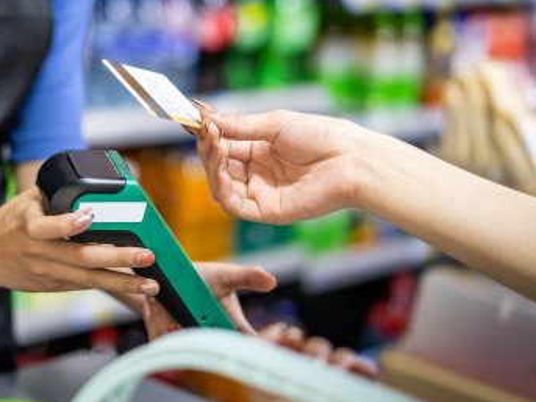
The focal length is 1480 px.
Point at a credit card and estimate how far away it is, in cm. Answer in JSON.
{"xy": [157, 94], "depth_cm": 112.0}
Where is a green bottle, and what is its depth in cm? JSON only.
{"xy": [247, 35], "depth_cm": 244.3}
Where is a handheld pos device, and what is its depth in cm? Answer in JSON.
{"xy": [128, 227], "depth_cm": 111.0}
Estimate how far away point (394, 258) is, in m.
2.79
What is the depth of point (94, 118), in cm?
215.6
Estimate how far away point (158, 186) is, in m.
2.38
